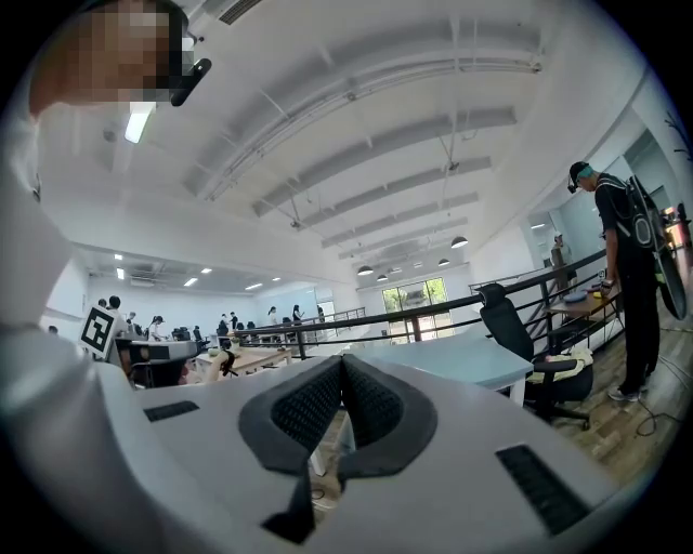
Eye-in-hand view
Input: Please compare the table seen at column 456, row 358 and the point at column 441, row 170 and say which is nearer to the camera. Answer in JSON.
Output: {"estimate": "table seen at column 456, row 358"}
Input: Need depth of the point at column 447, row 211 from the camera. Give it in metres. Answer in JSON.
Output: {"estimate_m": 4.77}
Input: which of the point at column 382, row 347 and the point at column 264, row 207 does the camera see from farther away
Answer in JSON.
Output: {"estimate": "point at column 264, row 207"}
